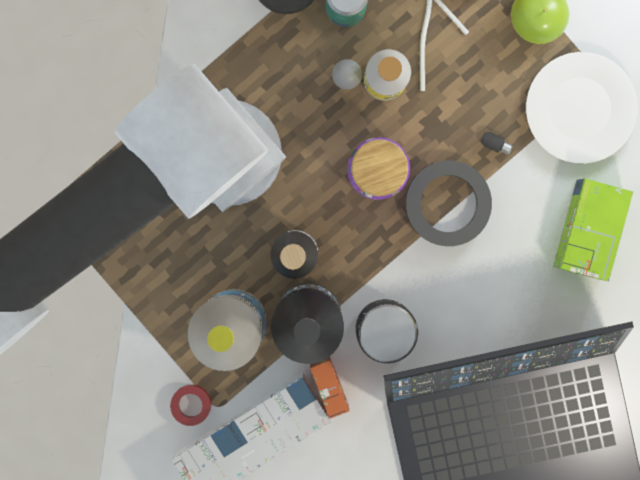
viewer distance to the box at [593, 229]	7 ft
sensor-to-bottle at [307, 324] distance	6 ft
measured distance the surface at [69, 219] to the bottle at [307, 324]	1 ft
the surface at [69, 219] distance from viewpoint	6 ft
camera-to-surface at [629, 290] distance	7 ft
